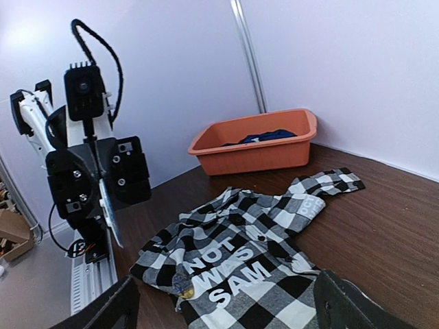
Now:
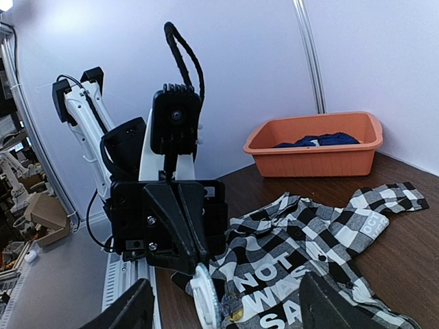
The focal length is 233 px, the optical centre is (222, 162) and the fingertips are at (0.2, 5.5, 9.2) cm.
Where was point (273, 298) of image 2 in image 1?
[219, 276]
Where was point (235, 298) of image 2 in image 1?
[185, 278]
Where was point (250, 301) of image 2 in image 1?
[199, 281]
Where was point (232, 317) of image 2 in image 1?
[183, 295]
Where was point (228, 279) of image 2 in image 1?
[177, 263]
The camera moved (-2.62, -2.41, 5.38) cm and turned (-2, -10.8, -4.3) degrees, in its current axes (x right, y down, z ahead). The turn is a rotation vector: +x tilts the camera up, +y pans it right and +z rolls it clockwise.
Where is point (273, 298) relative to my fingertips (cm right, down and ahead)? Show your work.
Same point in image 1: (219, 276)
Lens distortion: too large to triangulate
Estimated depth ≈ 29.0 cm
Right of the camera ≈ 7.3 cm
Down from the camera ≈ 19.5 cm
From the fingertips = (right, down, depth) − fingertips = (7.3, 19.5, 29.0) − (0.2, 5.5, 9.2) = (7.1, 14.0, 19.8) cm
Would the fingertips close on that exact spot? no
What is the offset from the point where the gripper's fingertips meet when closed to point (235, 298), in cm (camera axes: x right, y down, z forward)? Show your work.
Same point in image 1: (185, 278)
Lens distortion: too large to triangulate
Estimated depth ≈ 28.7 cm
Right of the camera ≈ 1.8 cm
Down from the camera ≈ 18.9 cm
From the fingertips = (right, down, depth) − fingertips = (1.8, 18.9, 28.7) − (0.2, 5.5, 9.2) = (1.6, 13.4, 19.5) cm
Would the fingertips close on that exact spot? no
